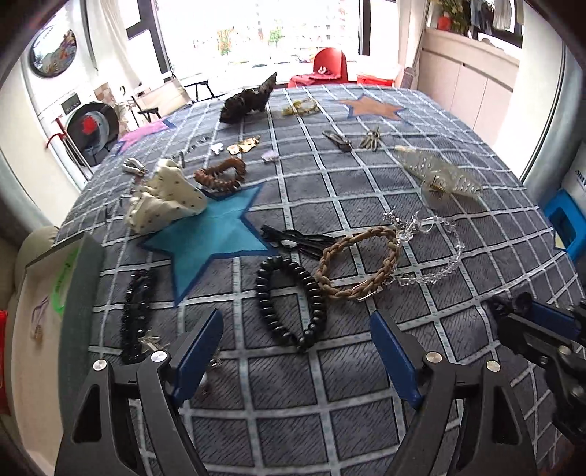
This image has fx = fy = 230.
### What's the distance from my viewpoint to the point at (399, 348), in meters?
0.078

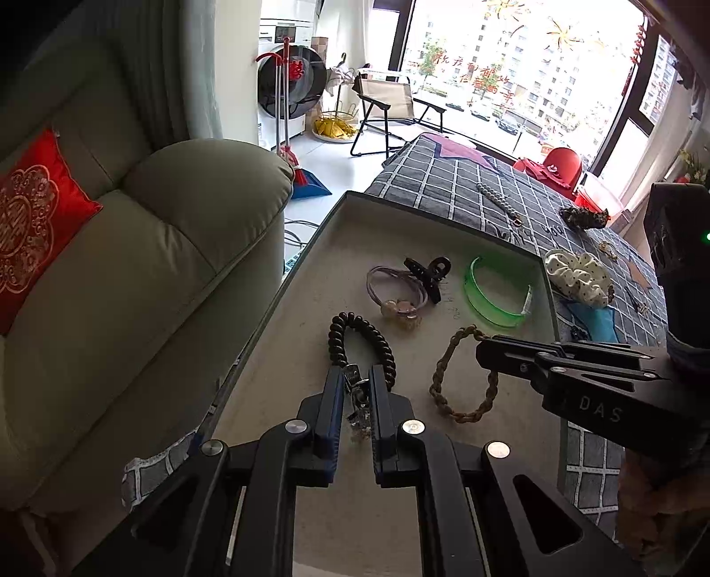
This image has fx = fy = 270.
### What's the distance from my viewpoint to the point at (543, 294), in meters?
0.211

